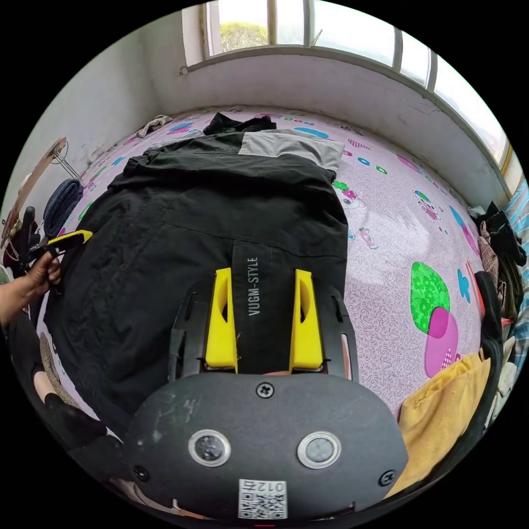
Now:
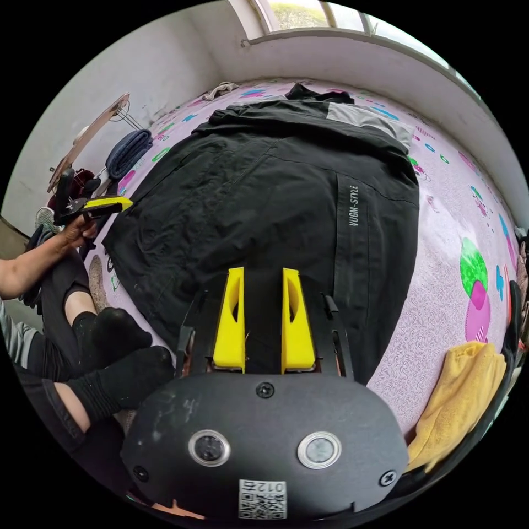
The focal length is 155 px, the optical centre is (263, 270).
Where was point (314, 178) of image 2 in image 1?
[205, 253]
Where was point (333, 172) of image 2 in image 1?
[229, 240]
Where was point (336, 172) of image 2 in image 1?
[234, 239]
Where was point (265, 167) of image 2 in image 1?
[156, 242]
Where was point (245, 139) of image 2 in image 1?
[148, 196]
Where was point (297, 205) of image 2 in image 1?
[183, 300]
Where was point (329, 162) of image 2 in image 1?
[227, 222]
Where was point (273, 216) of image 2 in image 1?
[159, 319]
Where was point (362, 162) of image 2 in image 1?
[270, 211]
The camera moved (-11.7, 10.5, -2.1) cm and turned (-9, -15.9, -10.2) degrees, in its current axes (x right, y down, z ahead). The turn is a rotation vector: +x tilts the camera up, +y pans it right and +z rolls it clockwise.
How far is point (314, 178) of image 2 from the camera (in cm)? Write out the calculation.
In image 1: (205, 253)
Lens distortion: too large to triangulate
Estimated depth ≈ 26.4 cm
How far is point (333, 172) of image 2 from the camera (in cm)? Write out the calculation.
In image 1: (229, 240)
Lens distortion: too large to triangulate
Estimated depth ≈ 26.3 cm
